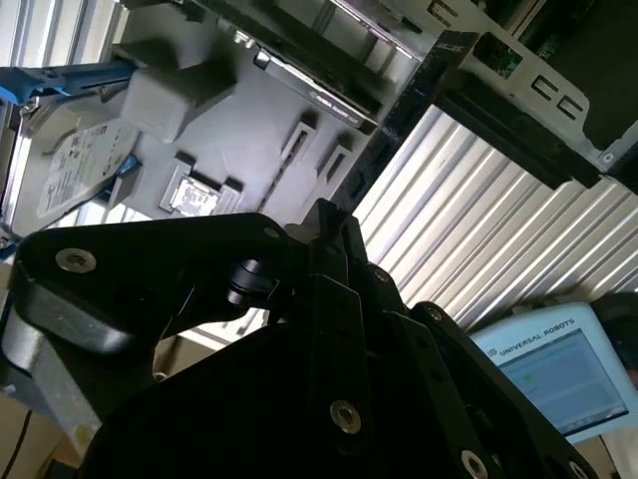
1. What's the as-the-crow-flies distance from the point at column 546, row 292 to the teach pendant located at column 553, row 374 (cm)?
9.5
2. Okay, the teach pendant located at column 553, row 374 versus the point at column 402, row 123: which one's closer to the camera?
point at column 402, row 123
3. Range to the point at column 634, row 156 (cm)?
17.7
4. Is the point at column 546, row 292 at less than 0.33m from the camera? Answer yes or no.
no
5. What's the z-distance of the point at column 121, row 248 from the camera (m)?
0.080
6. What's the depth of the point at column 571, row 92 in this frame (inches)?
6.4
